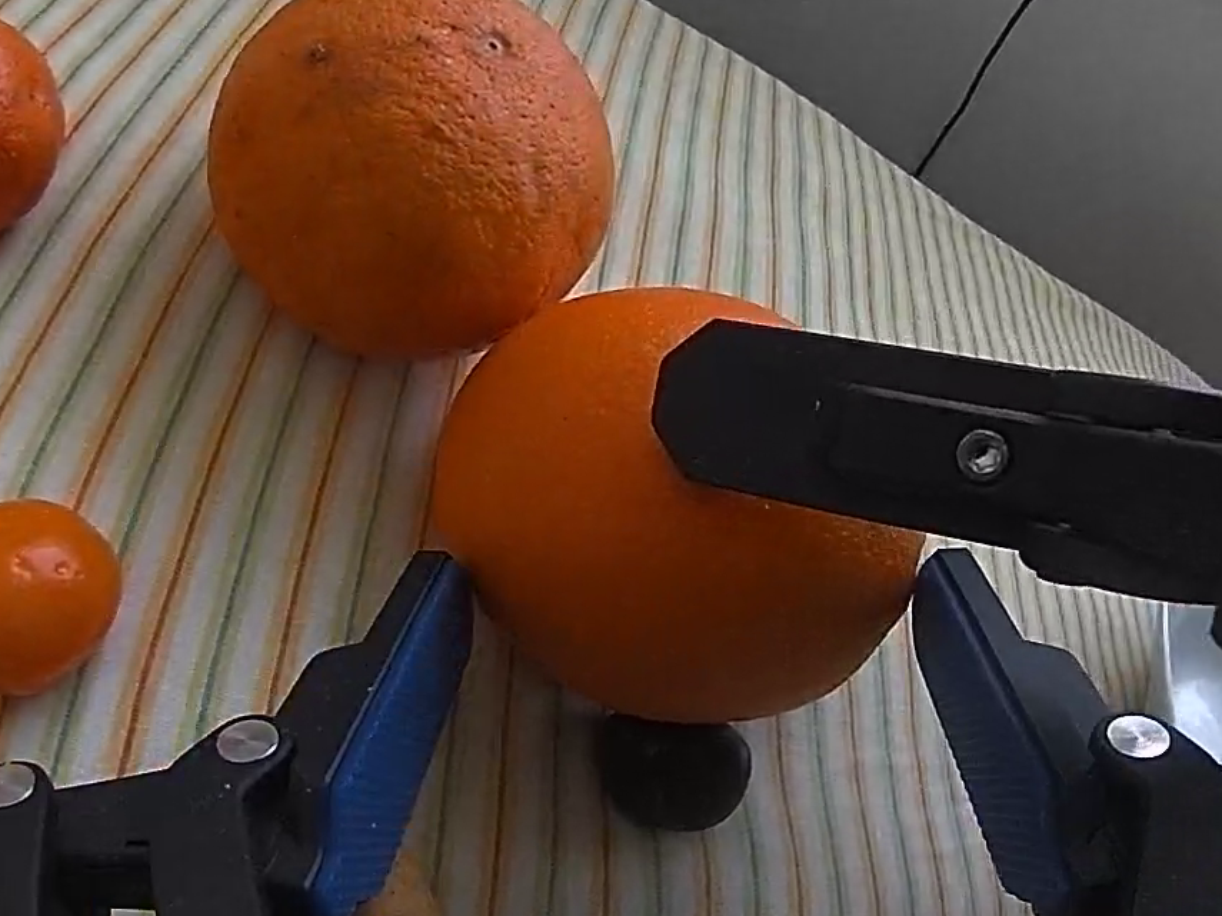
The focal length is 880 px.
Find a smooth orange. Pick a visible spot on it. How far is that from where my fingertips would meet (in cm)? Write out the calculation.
Where the fingertips would meet: pixel (692, 566), depth ≈ 13.1 cm
Smooth orange: pixel (626, 533), depth ≈ 10.4 cm
Forward = object depth - fingertip depth = 10.4 - 13.1 = -2.7 cm
Right of the fingertips ≈ -0.8 cm
Down from the fingertips ≈ -1.1 cm
Distance = √(forward² + right² + down²) = √((-2.7)² + (-0.8)² + (-1.1)²) = 3.0 cm
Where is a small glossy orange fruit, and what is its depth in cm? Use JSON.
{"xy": [26, 598], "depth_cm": 8.0}
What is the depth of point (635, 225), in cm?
21.7
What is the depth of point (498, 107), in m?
0.130
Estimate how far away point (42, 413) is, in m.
0.109
